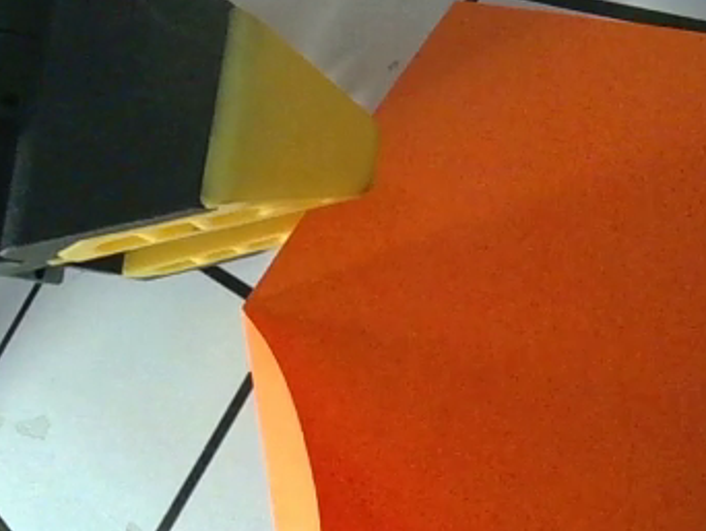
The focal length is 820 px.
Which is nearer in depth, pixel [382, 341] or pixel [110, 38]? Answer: pixel [110, 38]
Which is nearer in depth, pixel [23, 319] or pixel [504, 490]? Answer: pixel [504, 490]
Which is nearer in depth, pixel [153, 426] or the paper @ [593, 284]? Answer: paper @ [593, 284]
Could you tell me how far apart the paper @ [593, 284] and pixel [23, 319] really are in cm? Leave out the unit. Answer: 18.8
